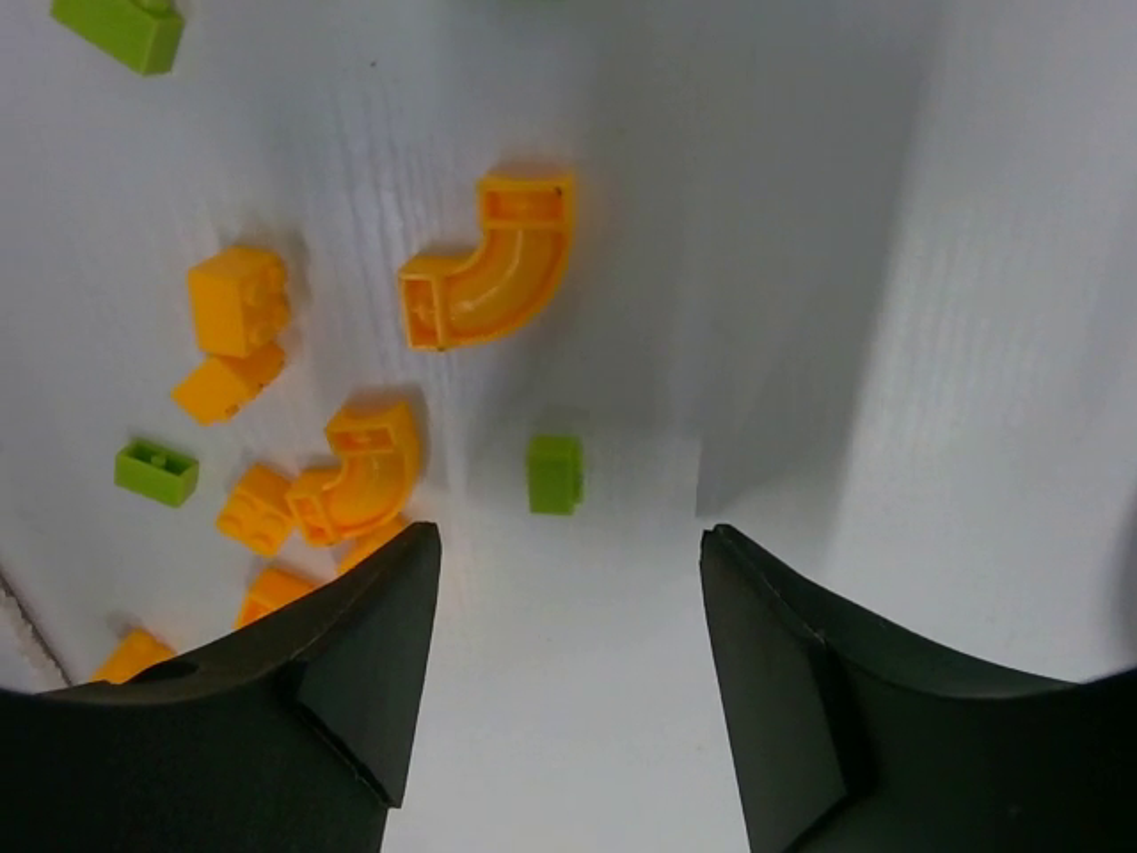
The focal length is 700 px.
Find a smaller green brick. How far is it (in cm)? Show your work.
Location: (155, 471)
Edges: (146, 497), (164, 449)
Size in pixels = sqrt((164 - 146)^2 + (497 - 449)^2) = 51 px
True size ≈ 1.2 cm
Depth = focal length * true size / size in pixels = 700 * 1.2 / 51 = 16.5 cm
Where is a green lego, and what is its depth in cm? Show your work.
Location: (555, 461)
Edges: (554, 436), (554, 514)
Size in pixels = 514 - 436 = 78 px
True size ≈ 1.8 cm
Depth = focal length * true size / size in pixels = 700 * 1.8 / 78 = 16.2 cm
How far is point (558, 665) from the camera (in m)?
0.187
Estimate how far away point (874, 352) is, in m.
0.132
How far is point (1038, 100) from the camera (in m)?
0.107
